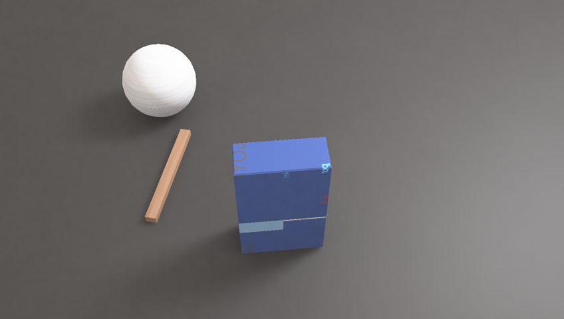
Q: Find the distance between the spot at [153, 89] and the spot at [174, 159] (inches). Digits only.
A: 2
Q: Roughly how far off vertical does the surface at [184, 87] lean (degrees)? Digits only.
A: 14
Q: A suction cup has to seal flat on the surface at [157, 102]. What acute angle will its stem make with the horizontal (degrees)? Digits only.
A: 8
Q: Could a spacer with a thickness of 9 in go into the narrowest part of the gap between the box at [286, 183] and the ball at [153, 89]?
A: no
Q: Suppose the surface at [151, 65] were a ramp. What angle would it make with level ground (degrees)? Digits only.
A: 23
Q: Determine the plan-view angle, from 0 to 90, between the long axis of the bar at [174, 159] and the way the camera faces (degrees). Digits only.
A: 10
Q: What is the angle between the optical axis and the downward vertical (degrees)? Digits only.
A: 40
